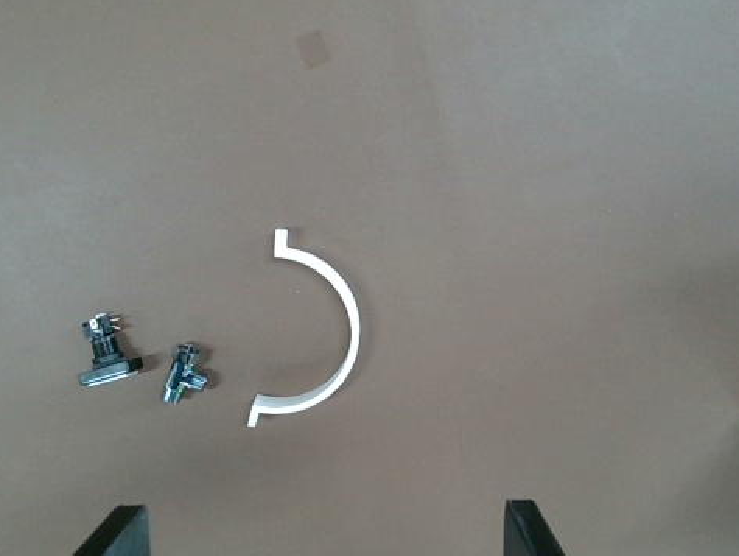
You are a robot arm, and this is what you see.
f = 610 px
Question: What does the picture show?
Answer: A white curved piece and two small dark and metallic parts lie on a plain brown surface, with two dark gripper tips at the bottom edge.

Question: What distance separates the surface at (129, 477) from the camera in cm?
Answer: About 62.1 centimeters

Question: From where this photo was taken, how far away is the surface at (595, 538) in cm?
Answer: About 62.4 centimeters

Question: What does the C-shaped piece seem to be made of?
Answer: White plastic, it seems

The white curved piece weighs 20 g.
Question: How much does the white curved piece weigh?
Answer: The white curved piece weighs 20 g.

